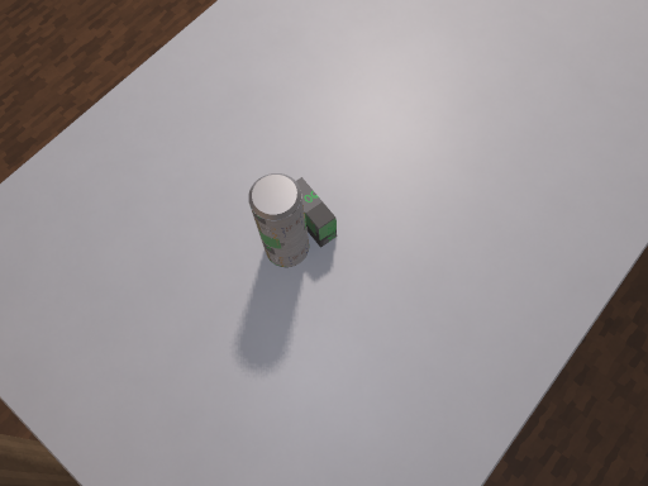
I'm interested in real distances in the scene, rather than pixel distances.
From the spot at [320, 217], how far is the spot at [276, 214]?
Around 98 mm.

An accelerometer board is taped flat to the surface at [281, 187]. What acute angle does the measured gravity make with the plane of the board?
Around 90°.

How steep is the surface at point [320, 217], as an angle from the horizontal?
Around 1°.

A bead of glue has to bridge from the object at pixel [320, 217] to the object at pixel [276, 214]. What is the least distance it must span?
Around 5 mm.

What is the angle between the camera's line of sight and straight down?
Around 24°.

